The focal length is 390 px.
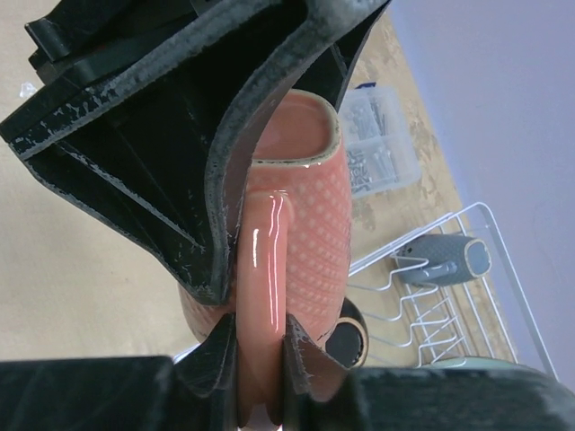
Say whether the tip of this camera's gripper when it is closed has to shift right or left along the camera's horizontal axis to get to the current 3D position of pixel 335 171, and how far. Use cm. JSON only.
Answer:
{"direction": "right", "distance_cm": 2.5}

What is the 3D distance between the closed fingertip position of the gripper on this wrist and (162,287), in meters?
0.277

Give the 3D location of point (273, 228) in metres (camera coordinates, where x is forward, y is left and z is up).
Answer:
(0.116, 0.004, -0.004)

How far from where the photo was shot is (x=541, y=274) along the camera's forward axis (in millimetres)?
572

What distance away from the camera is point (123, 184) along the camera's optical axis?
10.2 centimetres

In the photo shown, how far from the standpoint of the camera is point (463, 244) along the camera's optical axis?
0.444m

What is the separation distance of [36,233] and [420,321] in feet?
1.550

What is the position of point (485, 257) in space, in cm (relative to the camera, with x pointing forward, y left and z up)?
(45.2, -22.5, -4.8)

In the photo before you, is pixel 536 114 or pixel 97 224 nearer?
pixel 97 224

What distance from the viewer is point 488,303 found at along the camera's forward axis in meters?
0.610

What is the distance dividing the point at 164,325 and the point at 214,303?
0.284 meters

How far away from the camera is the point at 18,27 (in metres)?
0.373

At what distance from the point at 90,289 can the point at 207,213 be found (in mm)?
321

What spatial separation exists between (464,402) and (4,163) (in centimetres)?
42.6

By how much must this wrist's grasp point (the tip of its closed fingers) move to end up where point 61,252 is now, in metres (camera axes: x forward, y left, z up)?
(0.211, 0.204, 0.003)

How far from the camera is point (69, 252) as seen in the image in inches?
14.16

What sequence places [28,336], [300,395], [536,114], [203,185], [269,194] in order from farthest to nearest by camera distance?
1. [536,114]
2. [28,336]
3. [269,194]
4. [203,185]
5. [300,395]

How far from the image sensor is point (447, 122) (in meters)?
0.616

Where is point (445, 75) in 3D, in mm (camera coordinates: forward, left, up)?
(599, -237, 210)

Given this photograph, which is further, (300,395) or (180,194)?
(180,194)

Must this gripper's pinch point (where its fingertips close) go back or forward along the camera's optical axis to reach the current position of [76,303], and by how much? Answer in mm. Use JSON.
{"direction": "forward", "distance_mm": 210}

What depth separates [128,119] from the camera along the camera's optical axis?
9.3 centimetres

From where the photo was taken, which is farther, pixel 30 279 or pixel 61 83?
pixel 30 279

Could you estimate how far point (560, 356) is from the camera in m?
0.585

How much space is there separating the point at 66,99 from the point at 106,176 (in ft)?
0.086

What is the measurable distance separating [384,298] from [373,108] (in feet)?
0.818

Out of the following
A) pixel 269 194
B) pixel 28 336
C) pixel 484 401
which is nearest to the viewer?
pixel 484 401
